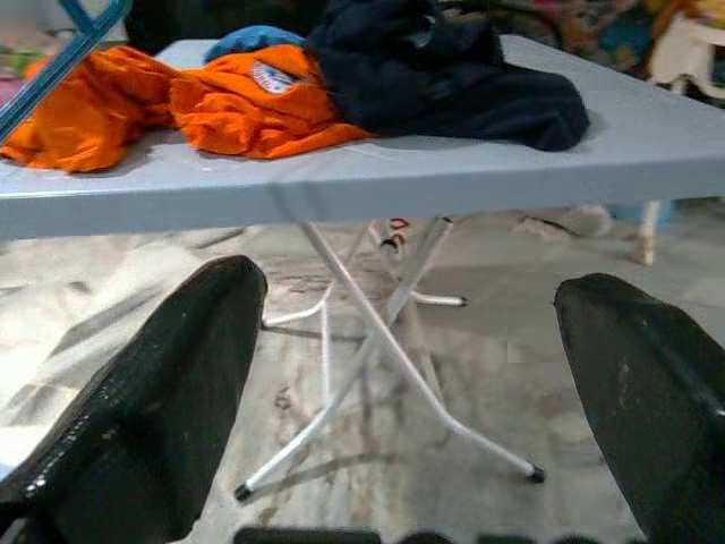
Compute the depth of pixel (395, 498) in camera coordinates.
91.4 cm.
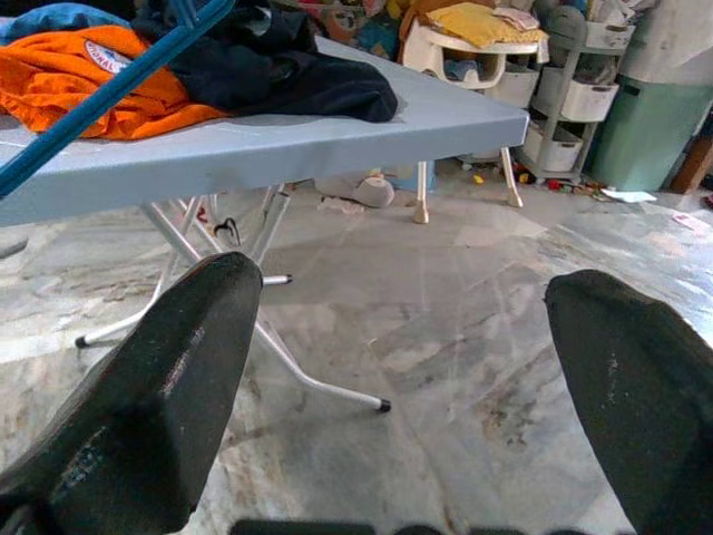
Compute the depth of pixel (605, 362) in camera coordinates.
7.9 cm.
